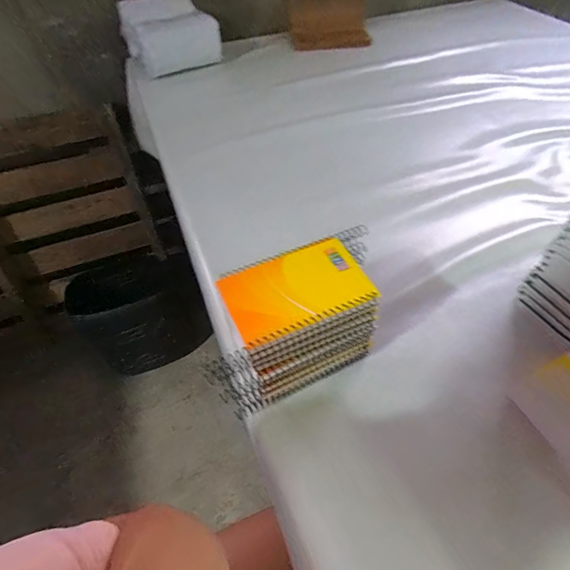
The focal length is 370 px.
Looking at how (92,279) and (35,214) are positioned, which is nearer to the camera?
(35,214)

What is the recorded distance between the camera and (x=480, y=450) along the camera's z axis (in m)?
0.367

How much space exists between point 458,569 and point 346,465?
12.3 centimetres

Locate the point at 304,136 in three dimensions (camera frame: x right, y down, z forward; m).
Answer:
(0.042, -0.314, 0.789)

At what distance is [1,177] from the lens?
41.00 inches

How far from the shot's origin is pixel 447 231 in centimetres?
56.2

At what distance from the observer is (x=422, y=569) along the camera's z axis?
332 mm

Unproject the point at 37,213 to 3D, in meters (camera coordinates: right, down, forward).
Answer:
(-0.744, -0.216, 1.130)

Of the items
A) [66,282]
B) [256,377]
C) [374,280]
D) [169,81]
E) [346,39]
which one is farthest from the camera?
[66,282]

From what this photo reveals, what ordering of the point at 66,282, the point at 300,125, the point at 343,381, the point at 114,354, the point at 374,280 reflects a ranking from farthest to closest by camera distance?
the point at 66,282, the point at 114,354, the point at 300,125, the point at 374,280, the point at 343,381

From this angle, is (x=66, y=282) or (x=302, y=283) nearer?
(x=302, y=283)

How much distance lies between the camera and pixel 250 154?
80.0 centimetres

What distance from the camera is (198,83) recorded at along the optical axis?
930 mm

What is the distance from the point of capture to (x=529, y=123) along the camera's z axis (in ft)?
2.437

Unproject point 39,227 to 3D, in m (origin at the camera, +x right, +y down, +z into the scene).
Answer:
(-0.769, -0.179, 1.173)

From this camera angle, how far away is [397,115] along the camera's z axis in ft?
2.592

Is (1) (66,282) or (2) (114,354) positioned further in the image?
(1) (66,282)

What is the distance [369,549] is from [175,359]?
40.35 inches

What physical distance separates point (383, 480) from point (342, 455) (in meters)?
0.045

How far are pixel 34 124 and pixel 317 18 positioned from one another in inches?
30.44

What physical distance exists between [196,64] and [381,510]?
980 millimetres

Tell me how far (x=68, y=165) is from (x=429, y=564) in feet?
3.815

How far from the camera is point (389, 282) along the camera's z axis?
0.505 metres
